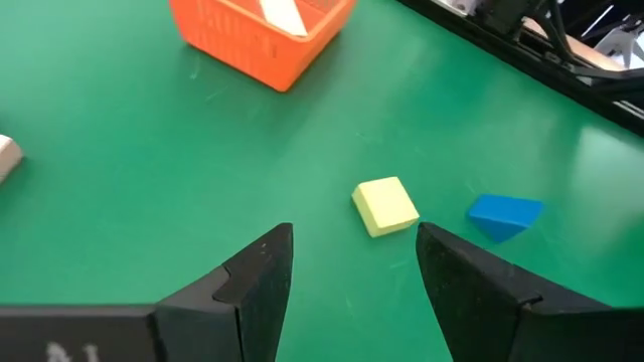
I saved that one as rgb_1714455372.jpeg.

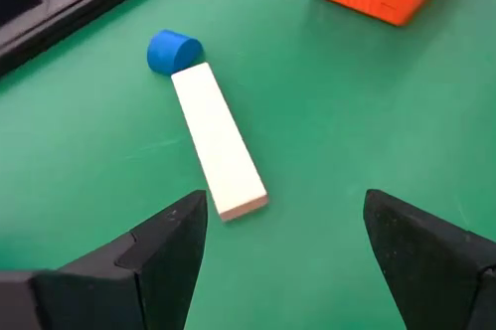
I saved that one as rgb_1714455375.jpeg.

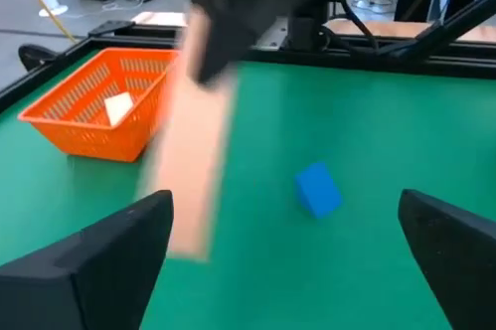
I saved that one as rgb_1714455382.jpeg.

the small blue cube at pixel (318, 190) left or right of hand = right
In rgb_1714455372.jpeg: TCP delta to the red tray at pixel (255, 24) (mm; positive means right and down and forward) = [-54, -80, 129]
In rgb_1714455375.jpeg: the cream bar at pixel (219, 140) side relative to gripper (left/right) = left
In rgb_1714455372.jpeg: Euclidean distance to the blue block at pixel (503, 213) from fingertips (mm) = 151
